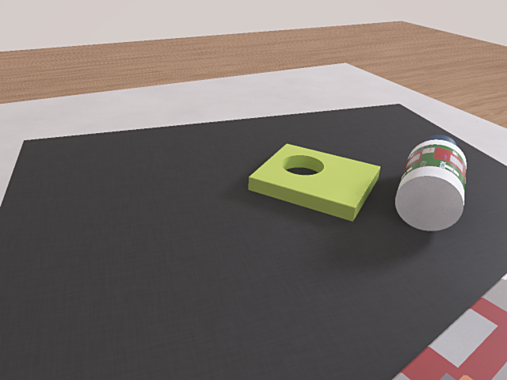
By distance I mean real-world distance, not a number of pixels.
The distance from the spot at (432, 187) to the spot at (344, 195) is 62 mm.
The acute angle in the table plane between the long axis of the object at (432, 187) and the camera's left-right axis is 65°.
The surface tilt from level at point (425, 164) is 22°.
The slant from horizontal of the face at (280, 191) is 89°.
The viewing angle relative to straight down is 58°.
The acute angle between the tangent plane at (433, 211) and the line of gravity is 0°.
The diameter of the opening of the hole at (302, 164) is 36 mm.
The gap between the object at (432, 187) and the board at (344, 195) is 21 mm.
